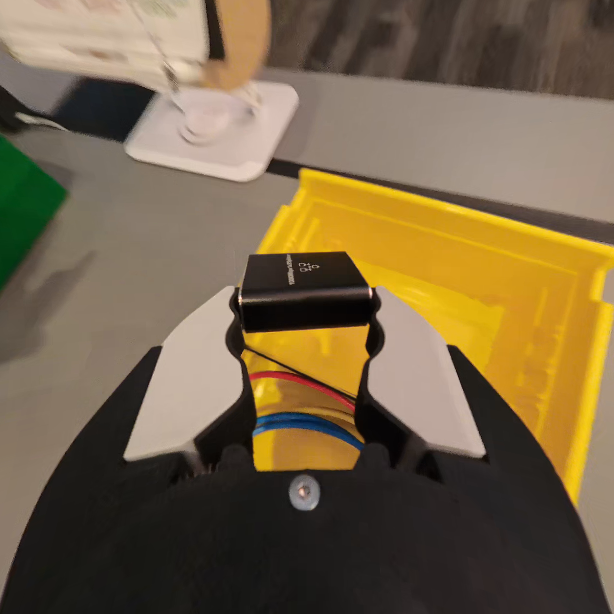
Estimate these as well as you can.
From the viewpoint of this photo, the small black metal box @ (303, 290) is 4.5 inches away.
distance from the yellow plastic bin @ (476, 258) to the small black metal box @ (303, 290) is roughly 6.7 inches
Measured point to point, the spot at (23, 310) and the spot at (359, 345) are 16.5 inches apart.
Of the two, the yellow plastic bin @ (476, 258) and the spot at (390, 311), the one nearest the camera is the spot at (390, 311).
